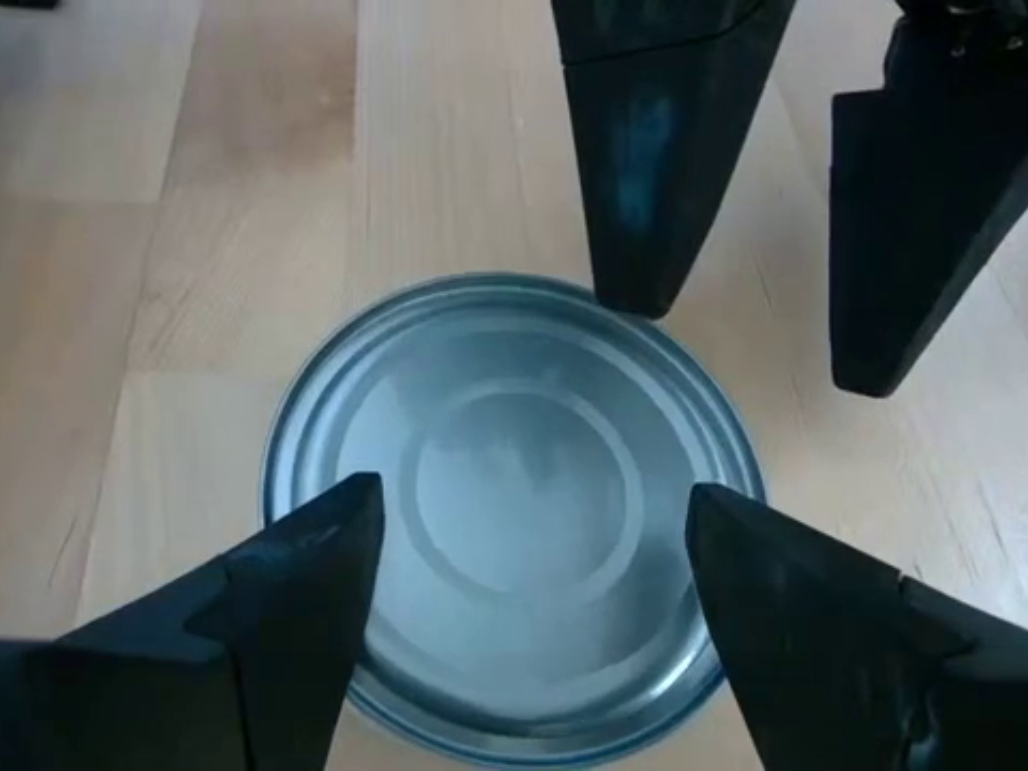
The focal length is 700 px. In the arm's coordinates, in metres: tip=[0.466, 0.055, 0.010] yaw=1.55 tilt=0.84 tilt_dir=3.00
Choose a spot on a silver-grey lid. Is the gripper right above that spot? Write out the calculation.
Silver-grey lid: pixel (538, 420)
Spot straight below the gripper: (512, 548)
Offset right in the image ≈ 0.001 m
Offset up in the image ≈ 0.015 m
Image right, in the arm's axes = (cos(yaw), sin(yaw)) = (cos(1.55), sin(1.55)) = (0.021, 1.000)
Image up, in the arm's axes = (-sin(yaw), cos(yaw)) = (-1.000, 0.021)
Move = offset right * image right + offset up * image up = 0.001 * (0.021, 1.000) + 0.015 * (-1.000, 0.021) = (-0.015, 0.001) m
Goal = tip + move = (0.466, 0.055) + (-0.015, 0.001) = (0.451, 0.056) m
Distance to move = sqrt((-0.015)^2 + 0.001^2) = 0.015 m
Lined up (within 0.02 m)? 0.015 < 0.02, so yes
